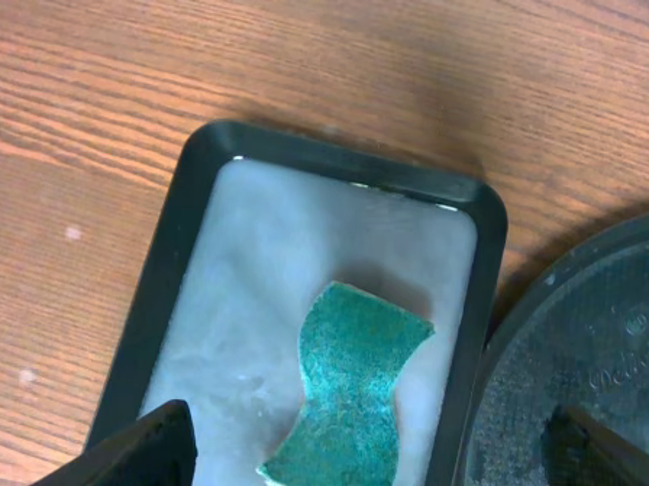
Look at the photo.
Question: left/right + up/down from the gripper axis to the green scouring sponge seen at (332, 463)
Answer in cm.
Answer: Left 1.9cm and down 13.1cm

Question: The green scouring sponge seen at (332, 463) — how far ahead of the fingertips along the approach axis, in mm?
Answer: 103mm

